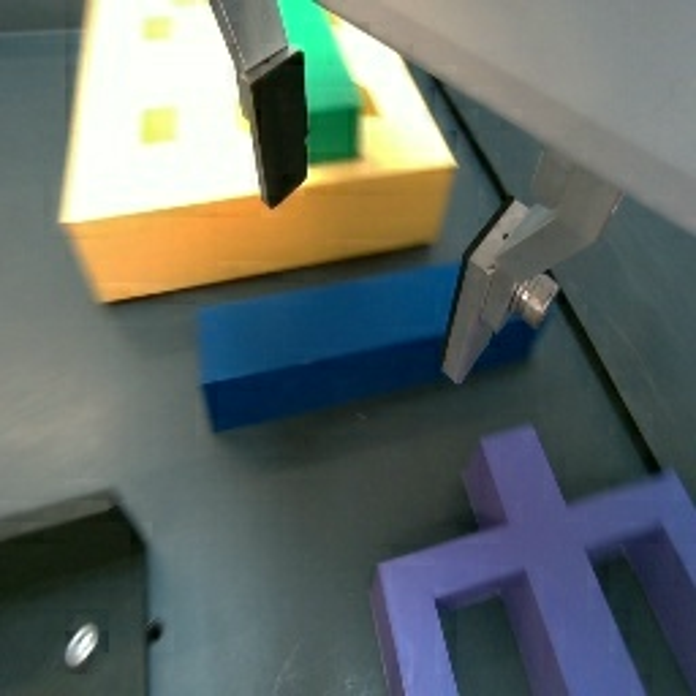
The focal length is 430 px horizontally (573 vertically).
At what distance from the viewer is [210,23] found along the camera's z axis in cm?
33.8

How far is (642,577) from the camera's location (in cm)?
21.0

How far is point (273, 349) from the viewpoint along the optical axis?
0.22 meters

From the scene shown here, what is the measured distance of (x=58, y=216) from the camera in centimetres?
30.0

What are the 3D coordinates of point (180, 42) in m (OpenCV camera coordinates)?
(-0.122, -0.175, 0.321)

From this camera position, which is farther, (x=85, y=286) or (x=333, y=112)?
(x=85, y=286)

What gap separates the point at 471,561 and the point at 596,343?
0.508 feet

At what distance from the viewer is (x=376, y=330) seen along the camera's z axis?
0.748 ft

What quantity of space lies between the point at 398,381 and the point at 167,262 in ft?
0.49

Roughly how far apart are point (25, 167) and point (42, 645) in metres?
0.27

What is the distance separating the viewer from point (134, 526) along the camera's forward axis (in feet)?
0.60

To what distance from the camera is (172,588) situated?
0.644 ft

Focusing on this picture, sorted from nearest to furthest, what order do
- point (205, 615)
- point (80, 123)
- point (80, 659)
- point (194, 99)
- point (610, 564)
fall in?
point (80, 659)
point (205, 615)
point (610, 564)
point (80, 123)
point (194, 99)

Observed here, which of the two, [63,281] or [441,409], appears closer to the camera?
[441,409]

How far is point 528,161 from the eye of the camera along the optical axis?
32.8cm

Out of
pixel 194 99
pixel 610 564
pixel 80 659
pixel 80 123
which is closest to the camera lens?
pixel 80 659

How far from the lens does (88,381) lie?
0.794ft

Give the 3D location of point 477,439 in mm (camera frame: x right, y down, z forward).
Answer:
(79, 40, 245)

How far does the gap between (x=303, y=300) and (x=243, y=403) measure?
5.3 centimetres

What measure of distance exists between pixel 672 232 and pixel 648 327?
1.82 inches

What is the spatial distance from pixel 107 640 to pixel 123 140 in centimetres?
20.9

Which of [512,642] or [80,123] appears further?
[80,123]

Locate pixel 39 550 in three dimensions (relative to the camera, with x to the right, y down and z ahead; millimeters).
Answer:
(-120, 61, 168)
